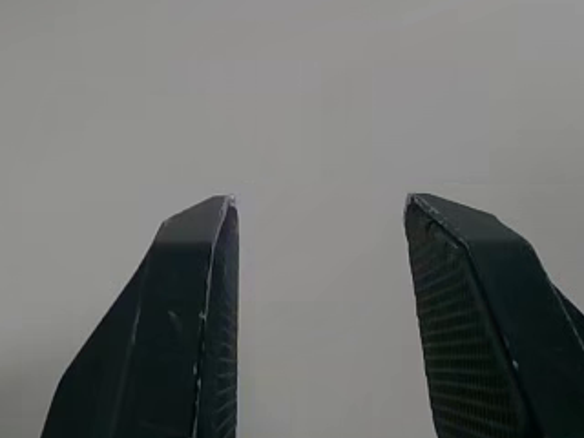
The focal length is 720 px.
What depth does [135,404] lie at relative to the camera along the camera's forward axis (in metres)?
0.064

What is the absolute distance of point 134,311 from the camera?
7.2cm

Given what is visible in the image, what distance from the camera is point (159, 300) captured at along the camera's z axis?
73mm

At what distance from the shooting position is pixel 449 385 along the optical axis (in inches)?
3.33

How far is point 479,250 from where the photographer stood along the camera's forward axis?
0.257ft

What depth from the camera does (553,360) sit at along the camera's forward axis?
0.067 metres

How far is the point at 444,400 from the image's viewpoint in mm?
87

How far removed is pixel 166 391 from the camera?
64mm

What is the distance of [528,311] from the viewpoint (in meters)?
0.071
